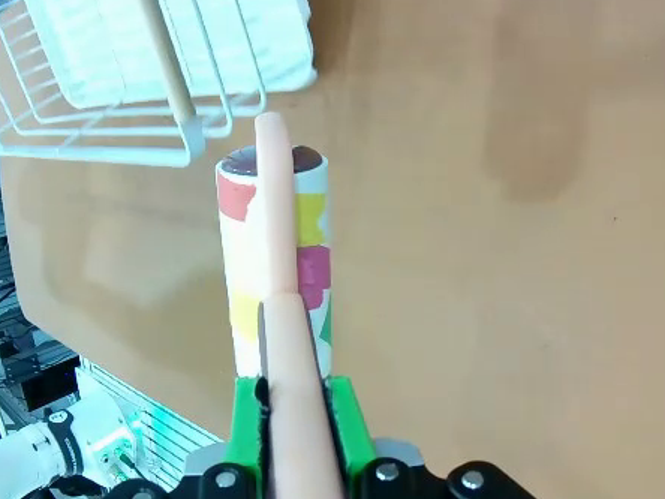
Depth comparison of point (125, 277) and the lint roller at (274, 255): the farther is point (125, 277).
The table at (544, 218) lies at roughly 33.2 cm from the camera.
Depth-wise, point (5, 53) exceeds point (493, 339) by 42.7 cm.
